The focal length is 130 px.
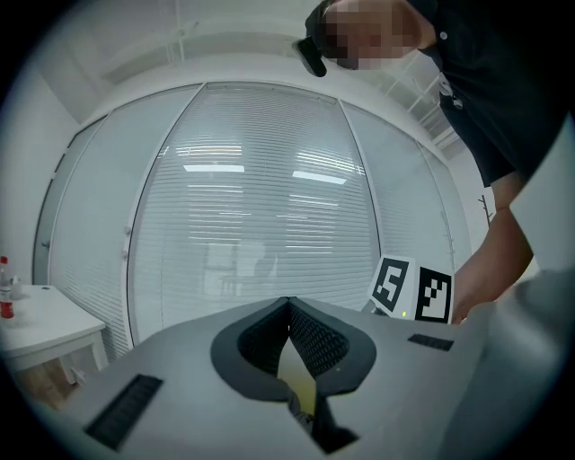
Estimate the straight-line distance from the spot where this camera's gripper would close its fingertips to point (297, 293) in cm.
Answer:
37.9

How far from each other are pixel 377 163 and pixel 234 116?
0.888m

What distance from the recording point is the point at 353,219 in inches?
22.26

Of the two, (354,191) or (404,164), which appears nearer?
(354,191)

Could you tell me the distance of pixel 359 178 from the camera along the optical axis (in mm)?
636

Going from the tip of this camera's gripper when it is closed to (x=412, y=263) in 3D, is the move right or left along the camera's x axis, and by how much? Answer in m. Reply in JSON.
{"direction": "right", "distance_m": 0.109}

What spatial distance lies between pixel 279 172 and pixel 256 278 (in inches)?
16.97

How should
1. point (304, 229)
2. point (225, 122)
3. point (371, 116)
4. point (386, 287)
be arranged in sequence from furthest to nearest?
point (371, 116)
point (225, 122)
point (304, 229)
point (386, 287)

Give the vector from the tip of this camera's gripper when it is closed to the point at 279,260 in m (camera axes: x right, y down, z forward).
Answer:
(-0.039, 0.049, 0.356)

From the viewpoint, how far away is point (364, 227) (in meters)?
0.569

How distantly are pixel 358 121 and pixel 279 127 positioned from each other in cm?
68.4

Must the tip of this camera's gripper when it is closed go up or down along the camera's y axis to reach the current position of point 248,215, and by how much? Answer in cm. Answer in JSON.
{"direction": "up", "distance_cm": 11.3}

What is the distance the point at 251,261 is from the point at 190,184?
0.396 meters

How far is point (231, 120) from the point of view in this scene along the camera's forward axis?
576 mm

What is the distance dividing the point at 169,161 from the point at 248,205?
0.455 meters

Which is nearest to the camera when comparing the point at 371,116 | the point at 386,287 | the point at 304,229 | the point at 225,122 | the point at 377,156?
the point at 386,287

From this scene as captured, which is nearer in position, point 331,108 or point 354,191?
point 354,191

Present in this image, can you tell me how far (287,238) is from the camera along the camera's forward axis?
1.605ft

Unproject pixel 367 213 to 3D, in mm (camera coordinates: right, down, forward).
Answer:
(372, -87, 591)

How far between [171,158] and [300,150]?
0.618 meters

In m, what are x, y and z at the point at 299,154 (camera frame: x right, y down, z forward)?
(0.052, -0.370, 0.595)

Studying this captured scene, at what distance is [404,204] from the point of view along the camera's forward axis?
2.234 ft

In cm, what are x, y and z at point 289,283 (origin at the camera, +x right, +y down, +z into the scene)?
(0.4, 18.0, 45.4)

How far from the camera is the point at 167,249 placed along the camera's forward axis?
1.293ft

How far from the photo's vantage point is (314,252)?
0.497 metres

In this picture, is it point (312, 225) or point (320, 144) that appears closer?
point (312, 225)

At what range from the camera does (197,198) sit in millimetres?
457
